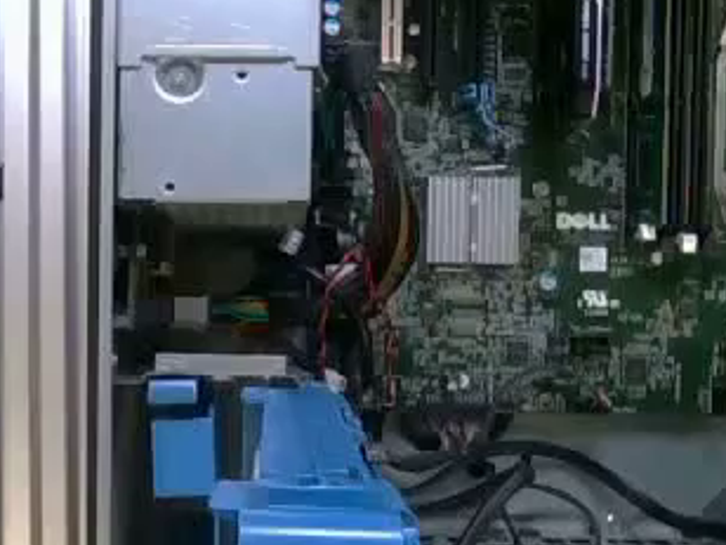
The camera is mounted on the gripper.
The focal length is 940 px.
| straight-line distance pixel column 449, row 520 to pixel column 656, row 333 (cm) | 13.5 |
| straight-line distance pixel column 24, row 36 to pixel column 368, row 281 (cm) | 22.0 |
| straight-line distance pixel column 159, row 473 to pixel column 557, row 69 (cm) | 25.2 |
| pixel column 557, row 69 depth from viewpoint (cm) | 43.3 |
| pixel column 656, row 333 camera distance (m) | 0.473 |
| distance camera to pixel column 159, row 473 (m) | 0.305 |
